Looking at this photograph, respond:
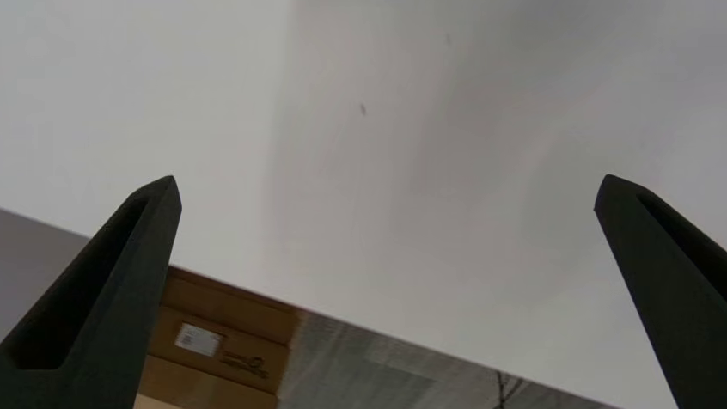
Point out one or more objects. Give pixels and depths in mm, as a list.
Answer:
- cardboard box (210,365): 891 mm

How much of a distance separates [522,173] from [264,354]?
0.81m

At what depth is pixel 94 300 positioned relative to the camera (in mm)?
89

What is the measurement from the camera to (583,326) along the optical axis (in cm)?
26.0

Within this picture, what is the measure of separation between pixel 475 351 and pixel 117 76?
21.7 cm

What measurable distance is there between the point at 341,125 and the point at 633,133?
100 millimetres

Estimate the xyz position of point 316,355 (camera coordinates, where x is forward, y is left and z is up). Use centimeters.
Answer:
(163.1, 14.0, -44.7)

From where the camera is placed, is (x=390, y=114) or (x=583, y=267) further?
(x=583, y=267)

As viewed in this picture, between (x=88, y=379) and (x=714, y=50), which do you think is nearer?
(x=88, y=379)

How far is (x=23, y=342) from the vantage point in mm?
77

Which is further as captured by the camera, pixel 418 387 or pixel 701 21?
pixel 418 387

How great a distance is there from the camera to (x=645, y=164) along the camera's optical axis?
0.622ft

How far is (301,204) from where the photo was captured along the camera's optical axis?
0.796ft

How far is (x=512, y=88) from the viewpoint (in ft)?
0.59

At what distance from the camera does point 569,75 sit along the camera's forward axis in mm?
173

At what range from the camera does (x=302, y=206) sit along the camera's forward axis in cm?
24.3

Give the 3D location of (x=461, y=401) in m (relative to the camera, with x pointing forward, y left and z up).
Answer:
(1.632, -0.288, -0.585)
